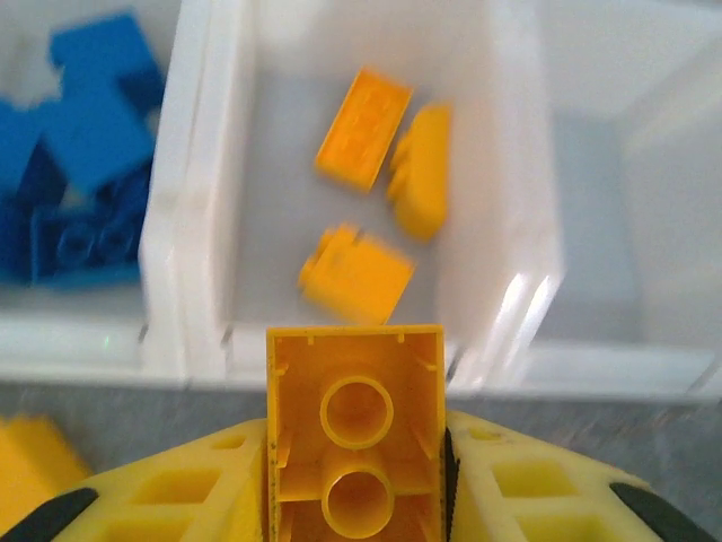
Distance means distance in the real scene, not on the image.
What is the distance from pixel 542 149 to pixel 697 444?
0.189m

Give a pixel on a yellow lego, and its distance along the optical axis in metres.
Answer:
(354,421), 0.087 metres

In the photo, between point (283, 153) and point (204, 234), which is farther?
point (283, 153)

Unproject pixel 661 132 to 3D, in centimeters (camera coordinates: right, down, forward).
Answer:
(16.9, -7.7, 24.2)

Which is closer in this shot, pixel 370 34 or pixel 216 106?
pixel 216 106

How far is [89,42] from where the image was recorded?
0.198 meters

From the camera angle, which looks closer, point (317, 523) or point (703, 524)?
point (317, 523)

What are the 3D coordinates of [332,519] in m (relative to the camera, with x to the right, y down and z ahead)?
(-0.004, 0.043, 0.077)

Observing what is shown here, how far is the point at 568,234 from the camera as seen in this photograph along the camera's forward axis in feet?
0.827

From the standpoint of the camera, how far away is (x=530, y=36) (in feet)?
0.599

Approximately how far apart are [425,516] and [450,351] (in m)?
0.099

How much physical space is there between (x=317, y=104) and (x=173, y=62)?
103 mm

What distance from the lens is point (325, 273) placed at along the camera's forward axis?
7.46 inches

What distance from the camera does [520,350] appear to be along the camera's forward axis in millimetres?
175

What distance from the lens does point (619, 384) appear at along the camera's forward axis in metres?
0.198

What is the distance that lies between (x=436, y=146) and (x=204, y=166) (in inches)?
4.56

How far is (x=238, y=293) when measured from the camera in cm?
21.2

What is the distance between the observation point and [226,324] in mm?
170
